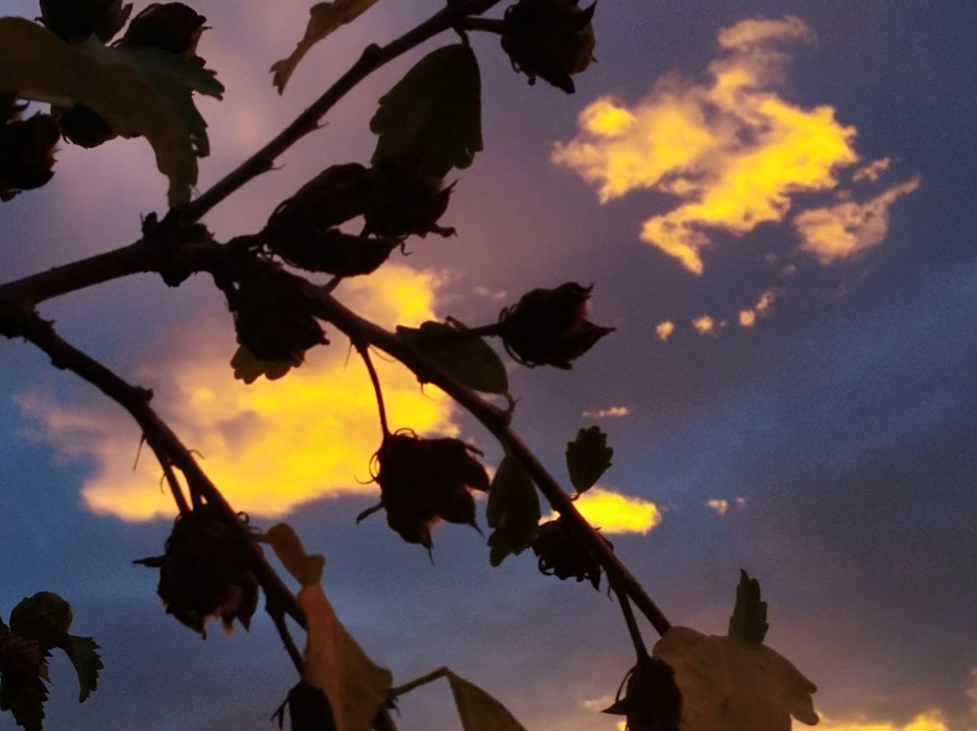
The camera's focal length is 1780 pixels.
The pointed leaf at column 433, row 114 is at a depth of 382 mm.
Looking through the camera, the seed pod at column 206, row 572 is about 331 mm away.
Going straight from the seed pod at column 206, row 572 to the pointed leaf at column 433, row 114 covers 113 mm.
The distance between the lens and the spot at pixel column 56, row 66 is 334 mm.
